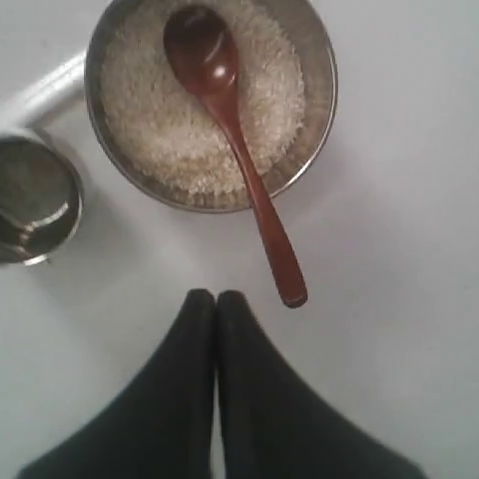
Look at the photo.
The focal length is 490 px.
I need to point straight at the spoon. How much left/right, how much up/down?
0.5 cm left; 6.3 cm up
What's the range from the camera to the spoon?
26.9 cm
